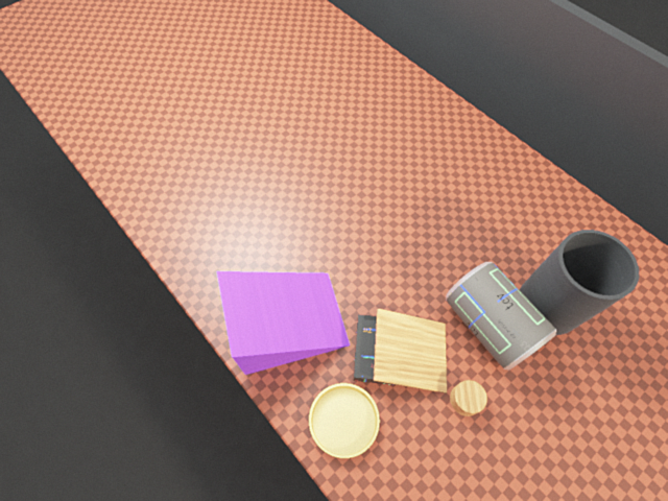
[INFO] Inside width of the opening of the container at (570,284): 7.4 centimetres
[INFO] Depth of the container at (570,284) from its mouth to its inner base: 11.6 centimetres
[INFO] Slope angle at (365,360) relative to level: 0°
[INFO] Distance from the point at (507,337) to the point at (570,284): 8.6 centimetres
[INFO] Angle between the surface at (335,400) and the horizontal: 0°
